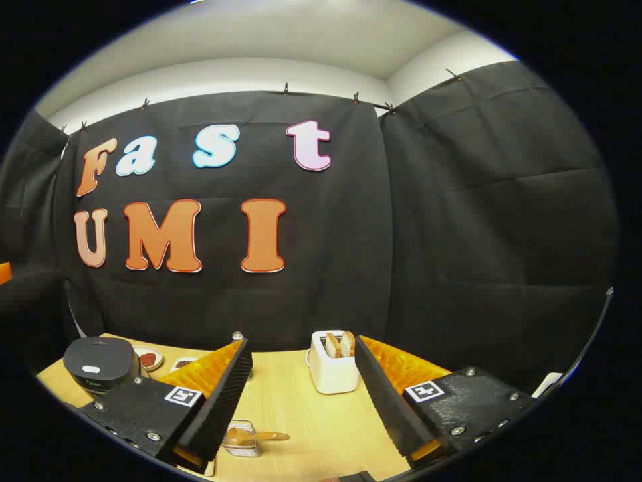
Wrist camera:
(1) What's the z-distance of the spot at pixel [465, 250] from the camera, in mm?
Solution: 629 millimetres
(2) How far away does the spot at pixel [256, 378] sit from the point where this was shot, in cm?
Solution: 54 centimetres
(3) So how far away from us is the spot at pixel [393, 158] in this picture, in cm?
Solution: 96 centimetres
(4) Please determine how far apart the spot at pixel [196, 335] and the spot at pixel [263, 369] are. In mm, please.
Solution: 360 millimetres
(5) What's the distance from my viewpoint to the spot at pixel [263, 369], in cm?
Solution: 61 centimetres
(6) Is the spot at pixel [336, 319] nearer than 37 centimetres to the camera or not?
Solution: No
